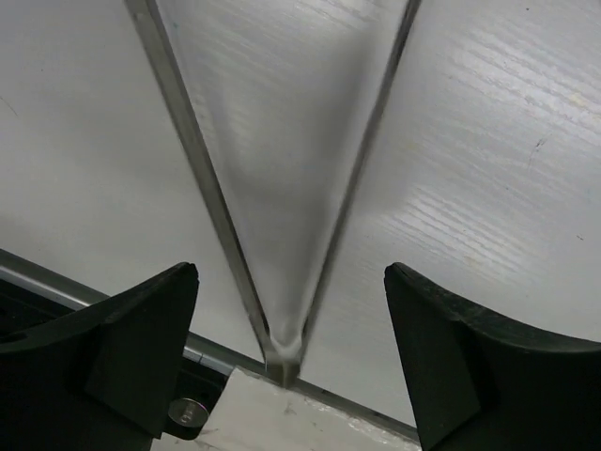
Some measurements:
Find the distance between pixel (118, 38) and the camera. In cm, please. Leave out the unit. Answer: 15.8
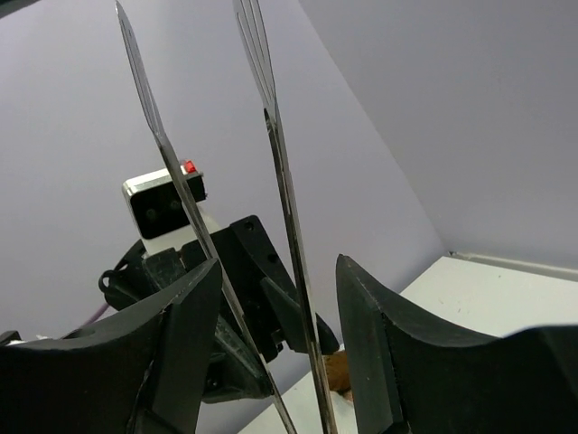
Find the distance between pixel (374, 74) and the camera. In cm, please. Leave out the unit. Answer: 74.2
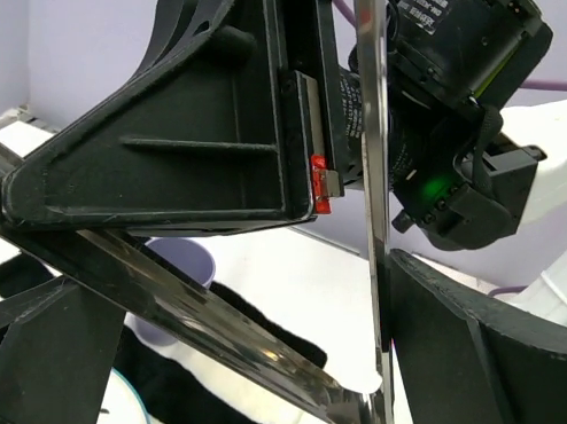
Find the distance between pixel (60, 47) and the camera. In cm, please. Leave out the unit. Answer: 72.2
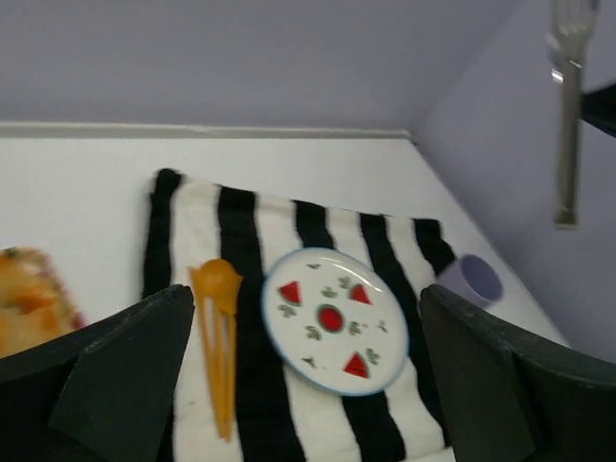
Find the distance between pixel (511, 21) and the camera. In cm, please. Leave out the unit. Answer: 80.4
